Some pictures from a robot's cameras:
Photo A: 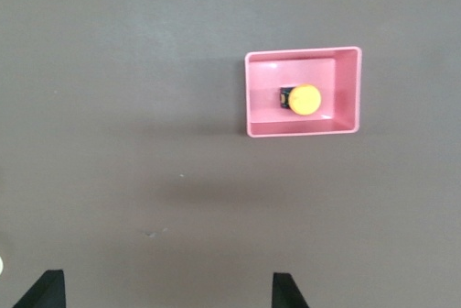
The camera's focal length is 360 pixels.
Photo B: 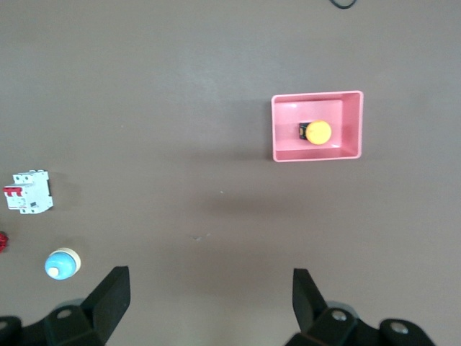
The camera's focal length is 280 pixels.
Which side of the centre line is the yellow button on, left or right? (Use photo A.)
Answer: right
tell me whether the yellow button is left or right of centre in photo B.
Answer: right
